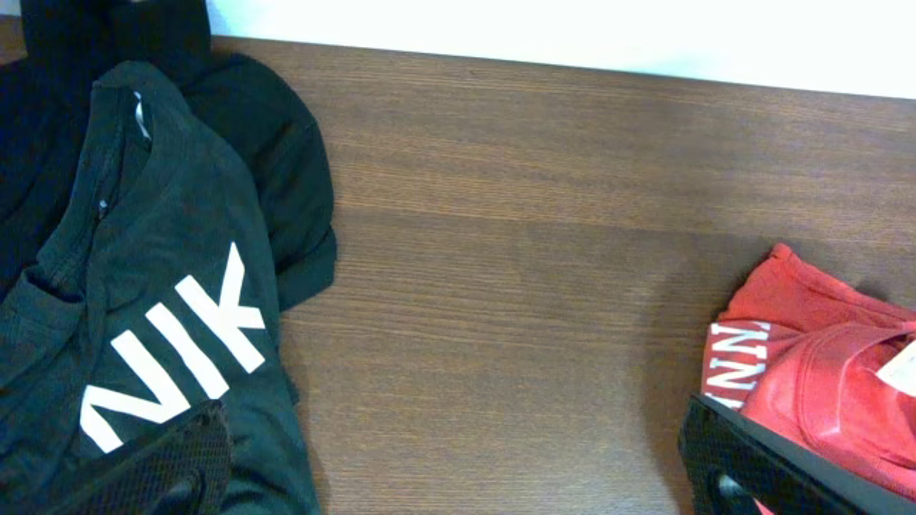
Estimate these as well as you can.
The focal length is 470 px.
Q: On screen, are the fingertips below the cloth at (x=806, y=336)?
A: Yes.
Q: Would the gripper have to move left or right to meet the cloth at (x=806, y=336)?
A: Right, I think.
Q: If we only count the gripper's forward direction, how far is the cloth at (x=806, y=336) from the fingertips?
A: Something like 21.8 cm.
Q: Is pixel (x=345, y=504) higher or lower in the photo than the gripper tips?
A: In the photo, pixel (x=345, y=504) appears lower than the gripper tips.
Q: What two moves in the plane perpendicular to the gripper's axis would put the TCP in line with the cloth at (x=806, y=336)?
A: Move 26.4 cm right and 13.5 cm down.
